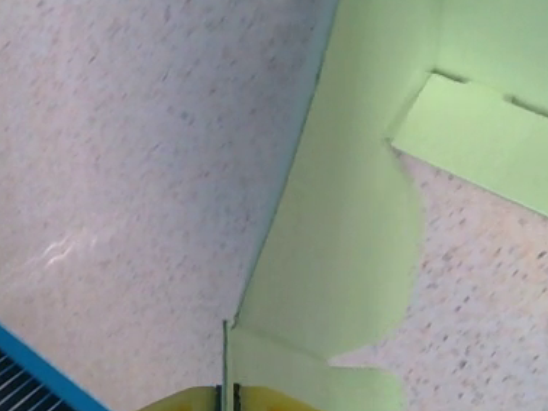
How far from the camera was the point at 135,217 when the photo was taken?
1.428ft

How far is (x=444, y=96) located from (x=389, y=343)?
161 mm

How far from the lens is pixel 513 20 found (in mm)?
229

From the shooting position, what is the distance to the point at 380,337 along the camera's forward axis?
0.35m

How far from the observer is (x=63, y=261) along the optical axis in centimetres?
52.6

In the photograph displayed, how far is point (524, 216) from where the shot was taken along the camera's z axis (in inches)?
10.75

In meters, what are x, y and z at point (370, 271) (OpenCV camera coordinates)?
(0.051, 0.036, 0.309)

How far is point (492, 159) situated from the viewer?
0.25 meters

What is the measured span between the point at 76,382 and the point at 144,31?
1.466 ft

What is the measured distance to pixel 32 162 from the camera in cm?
48.3

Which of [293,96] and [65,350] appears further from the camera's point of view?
[65,350]

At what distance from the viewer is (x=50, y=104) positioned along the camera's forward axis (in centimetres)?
43.3

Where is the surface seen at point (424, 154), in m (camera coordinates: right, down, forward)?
(0.066, -0.023, 0.259)

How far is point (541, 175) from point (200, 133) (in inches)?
7.87

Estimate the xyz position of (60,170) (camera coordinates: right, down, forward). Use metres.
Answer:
(-0.181, -0.030, 0.463)

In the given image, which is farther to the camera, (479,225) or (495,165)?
(479,225)

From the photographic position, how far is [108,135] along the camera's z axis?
1.348ft

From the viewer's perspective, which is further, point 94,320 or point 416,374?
point 94,320

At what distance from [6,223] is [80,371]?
0.18 metres

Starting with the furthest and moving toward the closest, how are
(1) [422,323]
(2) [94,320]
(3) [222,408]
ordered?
(2) [94,320] → (1) [422,323] → (3) [222,408]

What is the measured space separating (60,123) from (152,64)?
0.409 feet

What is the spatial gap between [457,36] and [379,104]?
0.04m

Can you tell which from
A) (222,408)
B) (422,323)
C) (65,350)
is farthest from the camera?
(65,350)
